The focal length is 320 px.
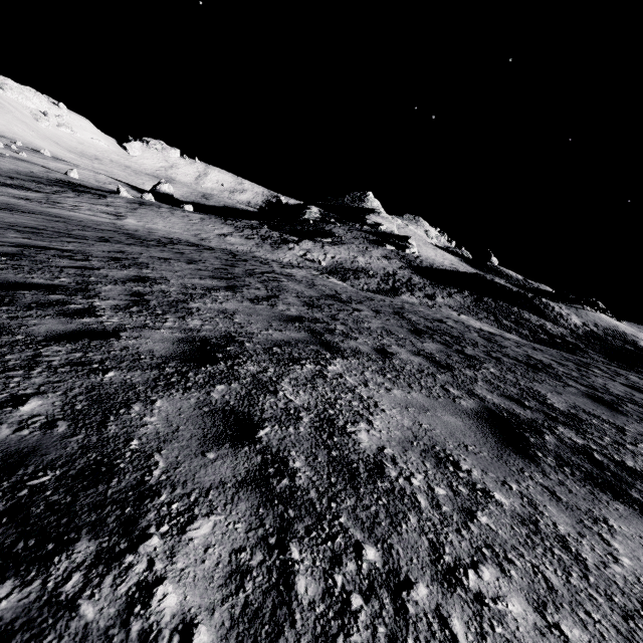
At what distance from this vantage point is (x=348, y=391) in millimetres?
3061

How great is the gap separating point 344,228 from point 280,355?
57495 mm

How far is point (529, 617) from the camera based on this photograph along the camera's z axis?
3.78 feet

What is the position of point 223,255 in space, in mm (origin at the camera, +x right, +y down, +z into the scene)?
(-5261, -3534, 17266)

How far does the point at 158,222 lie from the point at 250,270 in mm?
17466

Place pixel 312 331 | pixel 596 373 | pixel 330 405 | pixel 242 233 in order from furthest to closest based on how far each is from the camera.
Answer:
1. pixel 242 233
2. pixel 596 373
3. pixel 312 331
4. pixel 330 405

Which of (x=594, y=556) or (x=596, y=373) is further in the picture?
(x=596, y=373)

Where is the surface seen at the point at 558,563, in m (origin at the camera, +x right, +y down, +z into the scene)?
(1.09, 1.12, 1.49)

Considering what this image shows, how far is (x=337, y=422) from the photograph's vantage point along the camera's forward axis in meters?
2.30

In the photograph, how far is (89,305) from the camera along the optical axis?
155 inches

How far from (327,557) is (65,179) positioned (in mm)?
52011

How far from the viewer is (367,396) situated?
10.1 feet

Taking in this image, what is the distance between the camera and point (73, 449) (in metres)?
1.38

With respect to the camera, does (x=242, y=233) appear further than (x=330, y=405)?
Yes

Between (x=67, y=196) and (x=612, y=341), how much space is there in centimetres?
4545

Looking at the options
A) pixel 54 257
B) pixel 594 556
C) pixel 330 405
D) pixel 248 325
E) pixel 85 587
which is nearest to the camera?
pixel 85 587

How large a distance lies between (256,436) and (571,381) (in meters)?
8.22

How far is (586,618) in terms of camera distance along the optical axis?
1220mm

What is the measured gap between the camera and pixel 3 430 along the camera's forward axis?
1.41 metres

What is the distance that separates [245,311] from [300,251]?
88.8 ft

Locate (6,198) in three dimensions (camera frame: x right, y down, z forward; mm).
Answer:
(-16900, -6604, 17250)

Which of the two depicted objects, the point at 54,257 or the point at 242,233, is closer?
the point at 54,257

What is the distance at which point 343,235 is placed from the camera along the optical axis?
51531 mm
